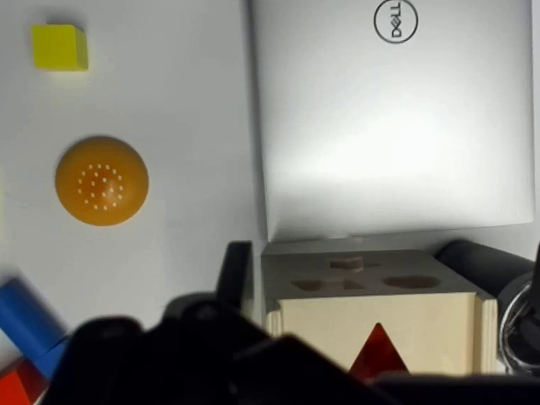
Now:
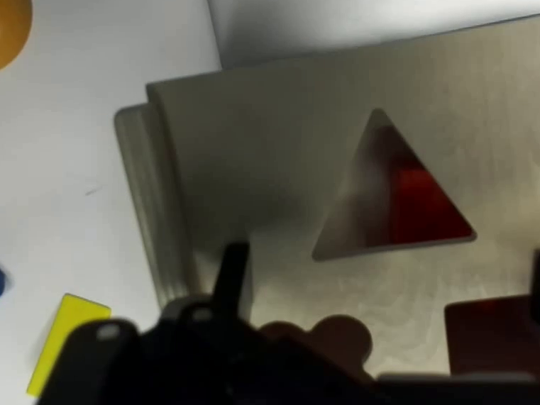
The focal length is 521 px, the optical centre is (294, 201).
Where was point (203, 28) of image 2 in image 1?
[253, 211]
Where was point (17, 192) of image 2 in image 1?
[110, 302]
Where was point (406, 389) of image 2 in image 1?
on the gripper
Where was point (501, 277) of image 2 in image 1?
hidden
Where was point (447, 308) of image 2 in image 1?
hidden
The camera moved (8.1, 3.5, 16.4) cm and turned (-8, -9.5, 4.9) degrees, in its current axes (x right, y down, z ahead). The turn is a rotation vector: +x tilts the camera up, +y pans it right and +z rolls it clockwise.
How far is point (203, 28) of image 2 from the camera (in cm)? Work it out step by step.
Same point in image 1: (253, 211)
Lens distortion: small
Corrected for the turn = (253, 211) rotated by (8, 9.5, -4.9) degrees = (338, 138)
Parallax in x = 338 - 203 = 135 px
Pixels from centre = 338 - 294 = 44 px
Depth = (focal length · move right - pixels from centre · move ahead) / parallax = (521 · 8.1 - 44 · 16.4) / 135 = (4220.1 - 721.6) / 135 = 3498.5 / 135 = 25.9 cm
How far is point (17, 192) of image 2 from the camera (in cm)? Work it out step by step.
Same point in image 1: (110, 302)
Lens distortion: small
Corrected for the turn = (110, 302) rotated by (8, 9.5, -4.9) degrees = (211, 236)
Parallax in x = 211 - 17 = 194 px
Pixels from centre = 211 - 294 = -83 px
Depth = (focal length · move right - pixels from centre · move ahead) / parallax = (521 · 8.1 - (-83) · 16.4) / 194 = (4220.1 - (-1361.2)) / 194 = 5581.3 / 194 = 28.8 cm
